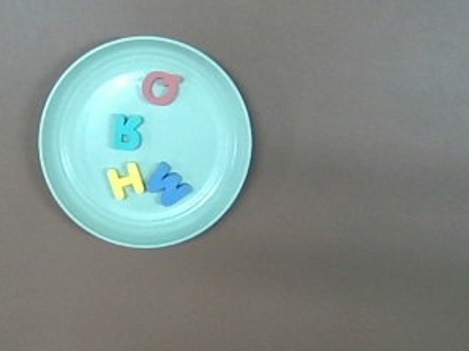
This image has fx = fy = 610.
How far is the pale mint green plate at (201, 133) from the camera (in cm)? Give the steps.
True size: about 19.9 cm
Edge pixels: (40, 142), (251, 142)
Size in pixels = 251 - 40 = 211 px
Depth = focal length * true size / size in pixels = 610 * 19.9 / 211 = 57.5 cm
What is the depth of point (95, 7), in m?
0.575
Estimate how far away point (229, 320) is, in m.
0.632
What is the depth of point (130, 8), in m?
0.575
